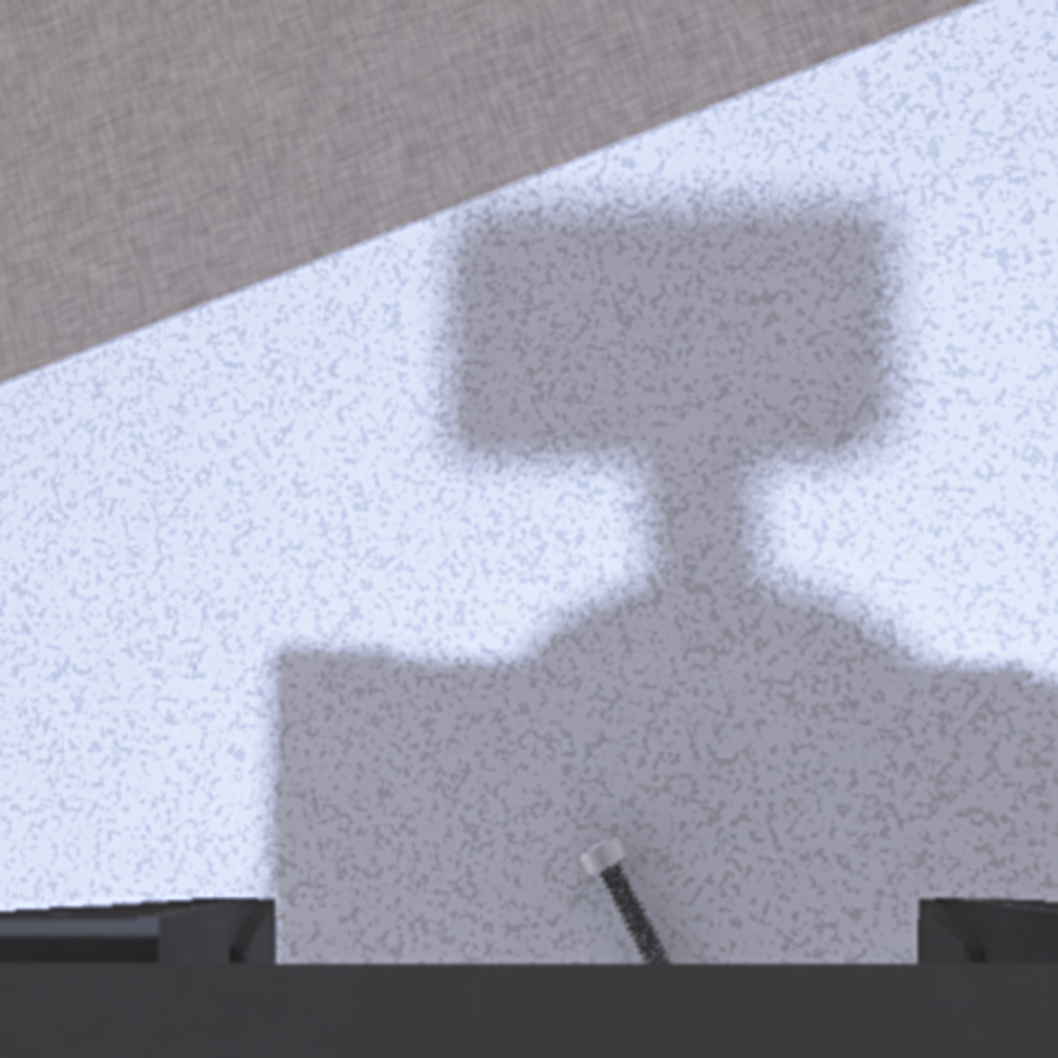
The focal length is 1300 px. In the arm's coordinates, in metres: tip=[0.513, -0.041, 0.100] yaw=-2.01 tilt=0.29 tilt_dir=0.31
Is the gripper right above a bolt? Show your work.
Bolt: pixel (622, 893)
Going straight down, the gripper lands at: (673, 861)
Offset right in the picture ≈ -0.010 m
Offset up in the picture ≈ -0.006 m
Picture right, in the arm's axes = (cos(yaw), sin(yaw)) = (cos(-2.01), sin(-2.01)) = (-0.425, -0.905)
Picture up, in the arm's axes = (-sin(yaw), cos(yaw)) = (0.905, -0.425)
Move = offset right * picture right + offset up * picture up = -0.010 * (-0.425, -0.905) + (-0.006) * (0.905, -0.425) = (-0.001, 0.012) m
New position = tip + move = (0.513, -0.041) + (-0.001, 0.012) = (0.512, -0.029) m
Length of the move = sqrt((-0.001)^2 + 0.012^2) = 0.012 m
Lined up (within 0.02 m)? 0.012 < 0.02, so yes
